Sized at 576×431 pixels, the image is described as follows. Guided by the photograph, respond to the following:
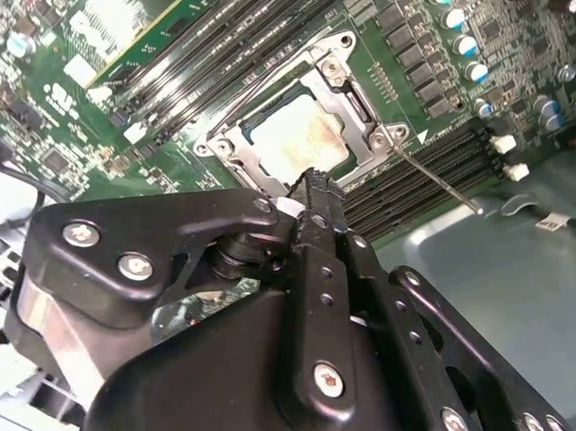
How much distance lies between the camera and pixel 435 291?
116mm

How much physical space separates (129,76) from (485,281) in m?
0.20

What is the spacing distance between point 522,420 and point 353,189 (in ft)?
0.52

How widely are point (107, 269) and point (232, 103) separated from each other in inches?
5.76

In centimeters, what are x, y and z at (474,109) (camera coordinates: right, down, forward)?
(9.8, -5.5, 19.6)

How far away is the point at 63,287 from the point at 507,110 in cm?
21.4

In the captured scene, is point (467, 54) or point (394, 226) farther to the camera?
point (394, 226)

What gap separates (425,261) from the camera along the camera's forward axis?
220 millimetres

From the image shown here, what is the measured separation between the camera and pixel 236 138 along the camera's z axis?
20.0 centimetres

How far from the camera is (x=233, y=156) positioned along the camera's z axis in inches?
8.18

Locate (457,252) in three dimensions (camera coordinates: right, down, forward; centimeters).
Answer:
(9.5, 2.1, 21.0)

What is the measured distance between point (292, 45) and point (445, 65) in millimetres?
76

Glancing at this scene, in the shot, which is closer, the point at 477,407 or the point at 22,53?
the point at 477,407

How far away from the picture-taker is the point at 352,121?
0.636ft

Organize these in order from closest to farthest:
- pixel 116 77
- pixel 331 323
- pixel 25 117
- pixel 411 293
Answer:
pixel 331 323 → pixel 411 293 → pixel 116 77 → pixel 25 117

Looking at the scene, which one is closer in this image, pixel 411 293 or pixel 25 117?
pixel 411 293

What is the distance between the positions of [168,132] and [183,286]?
12.7 cm

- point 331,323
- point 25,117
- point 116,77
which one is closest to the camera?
point 331,323

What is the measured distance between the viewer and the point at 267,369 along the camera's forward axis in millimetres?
67

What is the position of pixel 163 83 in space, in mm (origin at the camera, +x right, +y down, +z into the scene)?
(-62, -67, 189)

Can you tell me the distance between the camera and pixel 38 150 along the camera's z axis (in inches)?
8.38

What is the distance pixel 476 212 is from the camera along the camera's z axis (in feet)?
0.73

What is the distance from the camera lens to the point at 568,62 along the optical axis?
184 mm
